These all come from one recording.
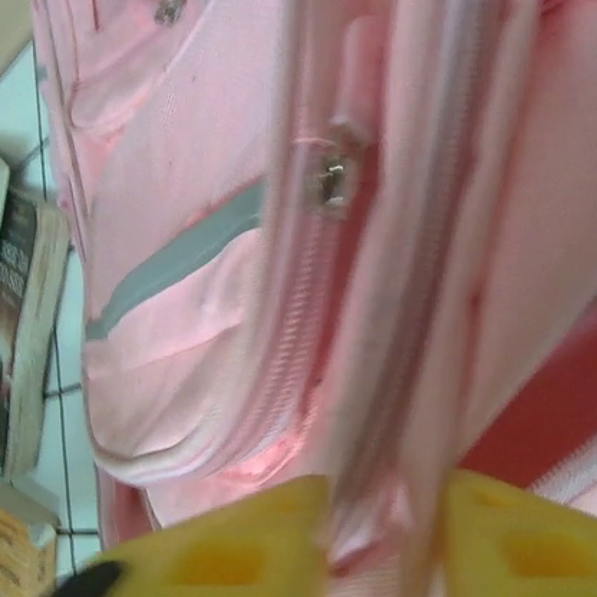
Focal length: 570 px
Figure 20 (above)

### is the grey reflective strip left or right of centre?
left

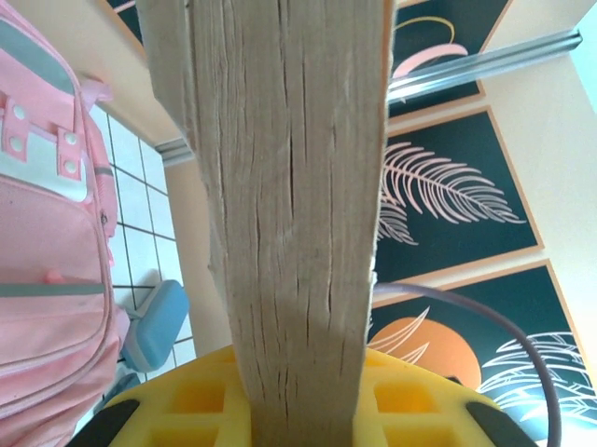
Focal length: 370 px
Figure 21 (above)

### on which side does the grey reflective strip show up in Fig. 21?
left

